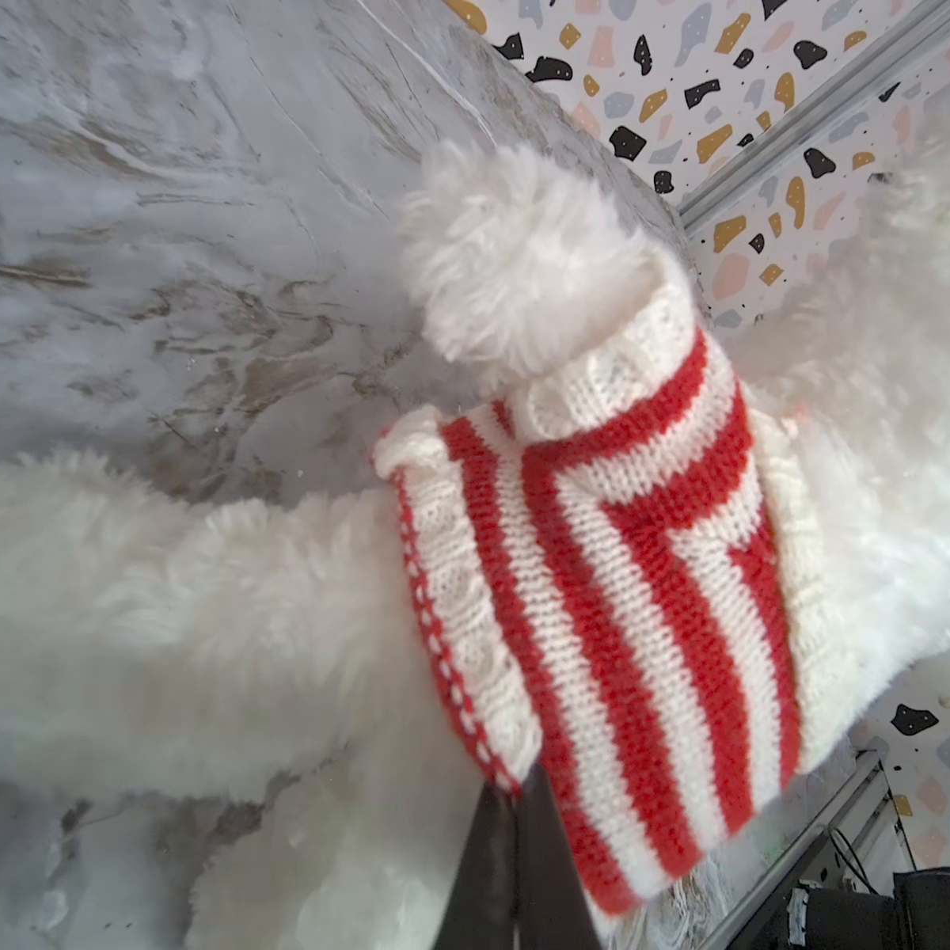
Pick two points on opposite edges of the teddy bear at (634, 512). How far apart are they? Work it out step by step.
Physical span ≈ 12.9 cm
Edges: (442, 150), (781, 788)
Span in the image = √((781 - 442)² + (788 - 150)²) = 722 px
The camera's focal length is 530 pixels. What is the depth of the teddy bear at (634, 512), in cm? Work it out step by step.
Depth = focal length × physical span / span in the image = 530 × 12.9 / 722 = 9.5 cm
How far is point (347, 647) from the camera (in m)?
0.100
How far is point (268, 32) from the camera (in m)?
0.310
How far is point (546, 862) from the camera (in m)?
0.070
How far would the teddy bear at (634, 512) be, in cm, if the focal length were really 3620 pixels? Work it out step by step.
Depth = focal length × physical span / span in the image = 3620 × 12.9 / 722 = 64.7 cm
